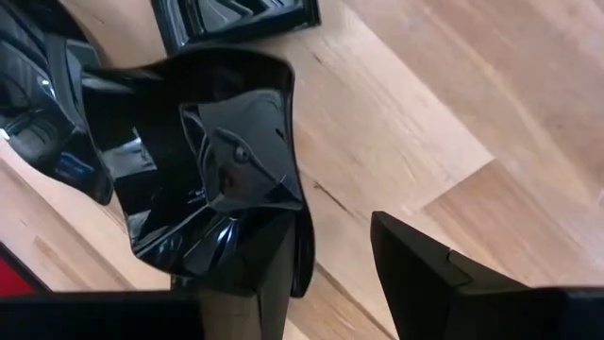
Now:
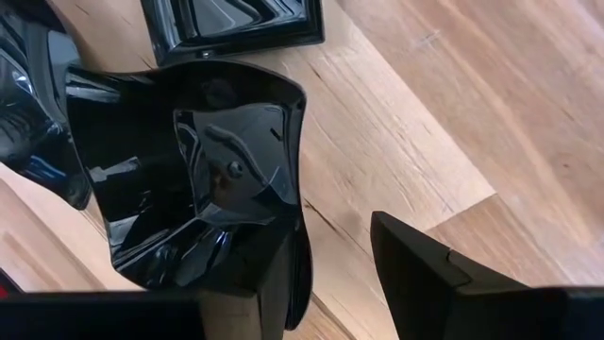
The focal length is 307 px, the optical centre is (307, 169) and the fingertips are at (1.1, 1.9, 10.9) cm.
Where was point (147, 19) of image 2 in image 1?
[158, 22]
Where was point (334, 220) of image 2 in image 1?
[341, 197]
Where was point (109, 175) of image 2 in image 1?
[126, 169]
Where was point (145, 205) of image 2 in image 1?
[158, 198]
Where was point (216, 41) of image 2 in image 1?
[221, 35]
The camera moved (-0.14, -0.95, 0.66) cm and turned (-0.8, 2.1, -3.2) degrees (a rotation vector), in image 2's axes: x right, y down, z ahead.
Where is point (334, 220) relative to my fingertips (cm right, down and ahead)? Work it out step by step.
Same point in image 1: (341, 197)
Lens distortion: small
With the camera's turn undone = (341, 197) rotated by (0.8, -2.1, 3.2) degrees = (328, 194)
Shift in y = 194 - 220 = -26 px
Pixels from centre = 194 - 169 = 25 px
Depth = (focal length × move down - pixels from centre × move ahead) / shift = (307 × (-0.95) - 25 × 0.66) / (-26) = (-291.65 - 16.5) / (-26) = -308.15 / (-26) = 11.9 cm
Right of the camera = (x - centre x) × depth / focal length = (334 - 307) × 11.9 / 307 = 1.0 cm
Down from the camera = (y - centre y) × depth / focal length = (220 - 169) × 11.9 / 307 = 2.0 cm
Offset = (right, down, depth) - fingertips = (1.0, 2.0, 11.9) - (1.1, 1.9, 10.9) = (-0.1, 0.1, 1.0) cm
Between the fingers? maybe
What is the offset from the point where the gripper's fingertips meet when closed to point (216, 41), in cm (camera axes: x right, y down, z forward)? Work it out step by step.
Same point in image 1: (221, 35)
Lens distortion: small
With the camera's turn undone = (221, 35) rotated by (0.8, -2.1, 3.2) degrees = (216, 23)
Shift in y = 23 - 41 = -18 px
Pixels from centre = 23 - 169 = -146 px
Depth = (focal length × move down - pixels from centre × move ahead) / shift = (307 × (-0.95) - (-146) × 0.66) / (-18) = (-291.65 - (-96.36)) / (-18) = -195.29 / (-18) = 10.8 cm
Right of the camera = (x - centre x) × depth / focal length = (216 - 307) × 10.8 / 307 = -3.2 cm
Down from the camera = (y - centre y) × depth / focal length = (41 - 169) × 10.8 / 307 = -4.5 cm
Offset = (right, down, depth) - fingertips = (-3.2, -4.5, 10.8) - (1.1, 1.9, 10.9) = (-4.3, -6.4, -0.1) cm
Between the fingers? no
